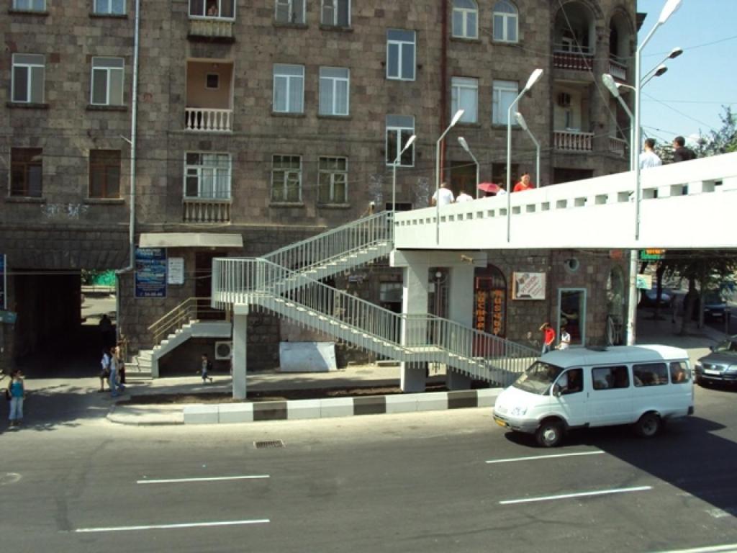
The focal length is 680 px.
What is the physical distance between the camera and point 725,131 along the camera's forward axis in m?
35.8

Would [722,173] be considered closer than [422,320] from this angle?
Yes

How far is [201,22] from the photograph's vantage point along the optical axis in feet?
79.7

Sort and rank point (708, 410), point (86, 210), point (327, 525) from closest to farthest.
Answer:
point (327, 525)
point (708, 410)
point (86, 210)

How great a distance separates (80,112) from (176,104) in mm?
3279

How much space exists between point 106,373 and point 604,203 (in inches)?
608

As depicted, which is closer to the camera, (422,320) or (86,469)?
(86,469)

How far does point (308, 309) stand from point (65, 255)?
1022 cm

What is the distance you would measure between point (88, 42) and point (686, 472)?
2252 cm

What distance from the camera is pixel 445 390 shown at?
2103 centimetres

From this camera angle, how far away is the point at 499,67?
26734mm

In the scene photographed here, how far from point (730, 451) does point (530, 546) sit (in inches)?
272

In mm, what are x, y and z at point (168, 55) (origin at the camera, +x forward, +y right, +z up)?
(24000, -7071, 7782)

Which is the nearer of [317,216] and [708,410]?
[708,410]

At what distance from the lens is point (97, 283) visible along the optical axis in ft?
174

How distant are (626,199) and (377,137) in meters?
16.1

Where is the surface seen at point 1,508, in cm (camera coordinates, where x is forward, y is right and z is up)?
(1055, -569, -360)

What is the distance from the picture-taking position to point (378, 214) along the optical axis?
797 inches

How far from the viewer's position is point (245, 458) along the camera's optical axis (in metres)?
13.5

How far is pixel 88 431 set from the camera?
52.1 ft

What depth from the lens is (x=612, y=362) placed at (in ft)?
48.3

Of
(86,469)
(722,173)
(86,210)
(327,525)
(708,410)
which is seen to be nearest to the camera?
(722,173)

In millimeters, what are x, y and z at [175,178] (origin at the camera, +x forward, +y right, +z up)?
(24156, -6836, 3488)
